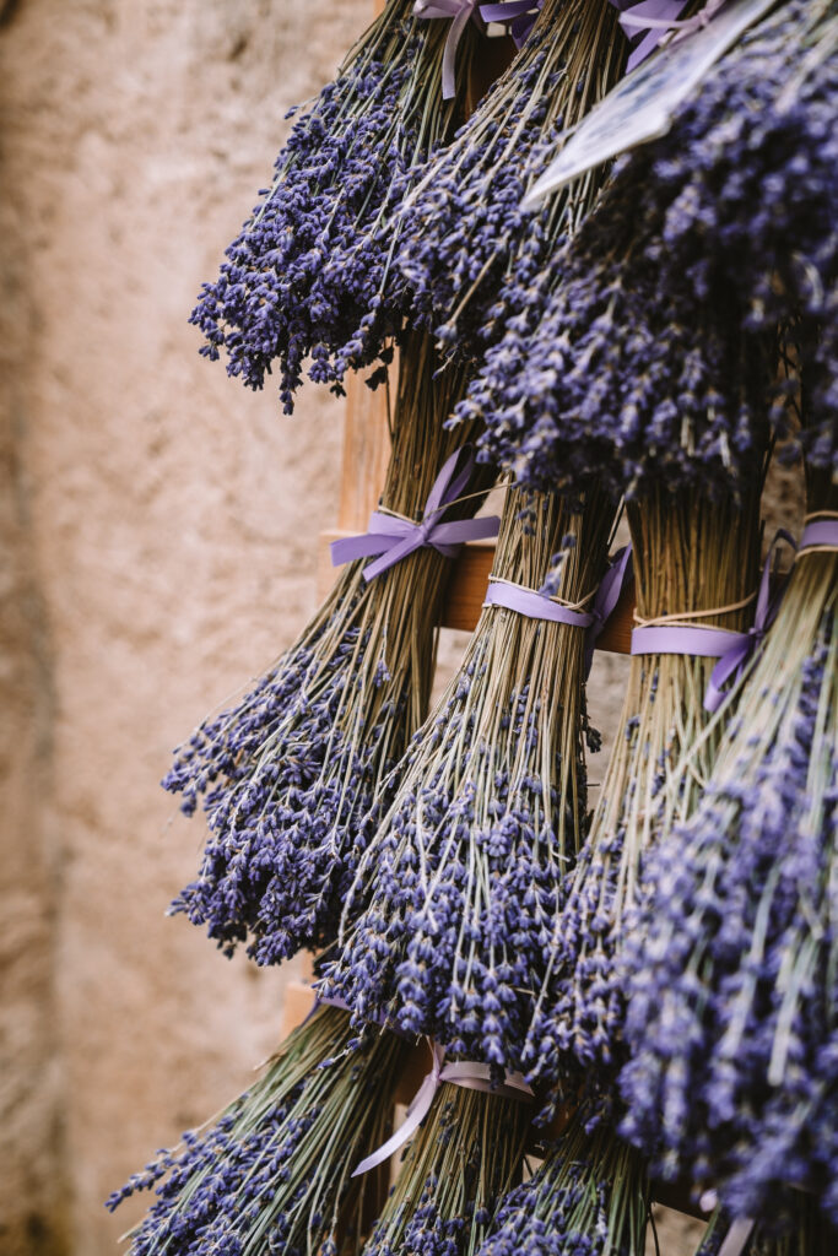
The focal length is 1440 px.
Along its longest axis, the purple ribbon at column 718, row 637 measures 9 cm.
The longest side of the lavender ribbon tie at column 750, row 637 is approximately 9 cm.
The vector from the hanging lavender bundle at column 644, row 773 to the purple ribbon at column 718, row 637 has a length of 7 cm.
